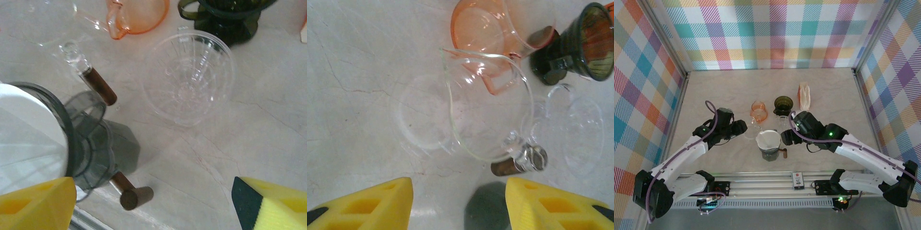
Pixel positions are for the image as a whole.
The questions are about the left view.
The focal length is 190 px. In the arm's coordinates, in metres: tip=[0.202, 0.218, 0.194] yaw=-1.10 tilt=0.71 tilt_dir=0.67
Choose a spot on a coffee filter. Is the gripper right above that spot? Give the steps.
Coffee filter: pixel (24, 139)
Going straight down, the gripper lands at: (175, 168)
Error right in the image ≈ -0.117 m
Error up in the image ≈ 0.032 m
Image right, in the arm's axes = (cos(yaw), sin(yaw)) = (cos(-1.10), sin(-1.10)) = (0.454, -0.891)
Image up, in the arm's axes = (-sin(yaw), cos(yaw)) = (0.891, 0.454)
Move = error right × image right + error up × image up = -0.117 × (0.454, -0.891) + 0.032 × (0.891, 0.454) = (-0.025, 0.119) m
Goal = tip + move = (0.202, 0.218) + (-0.025, 0.119) = (0.177, 0.337) m
Distance to move = √((-0.025)² + 0.119²) = 0.122 m
Lined up (within 0.02 m)? 0.122 ≥ 0.02, so no
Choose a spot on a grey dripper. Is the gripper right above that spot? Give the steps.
Grey dripper: pixel (91, 144)
Going straight down, the gripper lands at: (175, 168)
Error right in the image ≈ -0.078 m
Error up in the image ≈ 0.030 m
Image right, in the arm's axes = (cos(yaw), sin(yaw)) = (cos(-1.10), sin(-1.10)) = (0.454, -0.891)
Image up, in the arm's axes = (-sin(yaw), cos(yaw)) = (0.891, 0.454)
Move = error right × image right + error up × image up = -0.078 × (0.454, -0.891) + 0.030 × (0.891, 0.454) = (-0.009, 0.083) m
Goal = tip + move = (0.202, 0.218) + (-0.009, 0.083) = (0.193, 0.301) m
Distance to move = √((-0.009)² + 0.083²) = 0.083 m
Lined up (within 0.02 m)? 0.083 ≥ 0.02, so no
